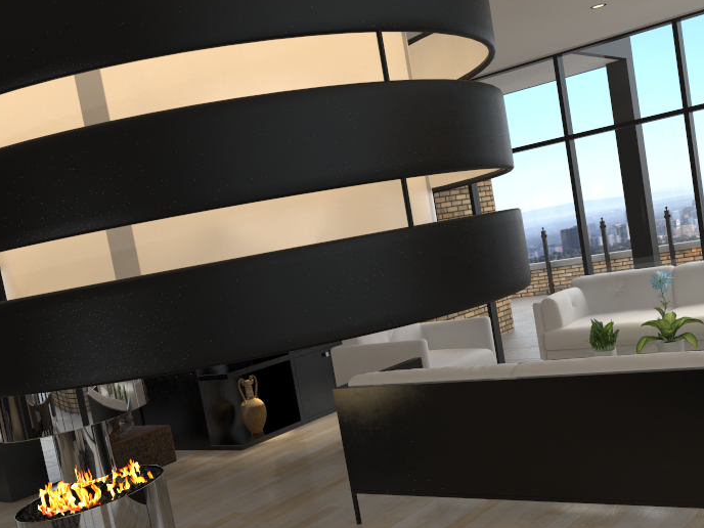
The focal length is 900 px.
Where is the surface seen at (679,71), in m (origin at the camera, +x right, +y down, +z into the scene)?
(2.55, -1.49, 7.40)

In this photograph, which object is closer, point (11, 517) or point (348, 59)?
point (348, 59)

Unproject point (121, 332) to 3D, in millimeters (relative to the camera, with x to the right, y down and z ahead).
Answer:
(-148, 43, 571)

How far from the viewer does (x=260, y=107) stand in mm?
575

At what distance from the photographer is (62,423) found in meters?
3.83

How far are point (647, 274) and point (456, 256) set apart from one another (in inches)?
281

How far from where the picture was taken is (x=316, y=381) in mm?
7996

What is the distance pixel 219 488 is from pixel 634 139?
4.44 meters

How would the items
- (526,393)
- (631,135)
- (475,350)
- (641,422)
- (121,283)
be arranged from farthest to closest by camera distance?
(631,135)
(475,350)
(526,393)
(641,422)
(121,283)

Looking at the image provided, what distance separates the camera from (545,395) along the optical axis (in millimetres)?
4005

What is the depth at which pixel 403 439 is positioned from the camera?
4.49m

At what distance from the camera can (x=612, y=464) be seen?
12.7 feet

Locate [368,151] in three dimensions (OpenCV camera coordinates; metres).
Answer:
(0.01, -0.07, 0.60)

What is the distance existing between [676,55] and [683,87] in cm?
25

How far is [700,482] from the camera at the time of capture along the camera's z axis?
3654mm

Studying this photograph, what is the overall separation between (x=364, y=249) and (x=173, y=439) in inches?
289

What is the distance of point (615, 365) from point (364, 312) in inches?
137

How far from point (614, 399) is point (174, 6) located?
3551 mm

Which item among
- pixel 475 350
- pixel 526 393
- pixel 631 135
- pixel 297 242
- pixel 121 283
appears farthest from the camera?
pixel 631 135

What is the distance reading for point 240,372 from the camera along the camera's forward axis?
7250 millimetres

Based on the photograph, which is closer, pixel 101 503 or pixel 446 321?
pixel 101 503

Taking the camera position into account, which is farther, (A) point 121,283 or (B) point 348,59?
(B) point 348,59

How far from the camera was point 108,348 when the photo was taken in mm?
572
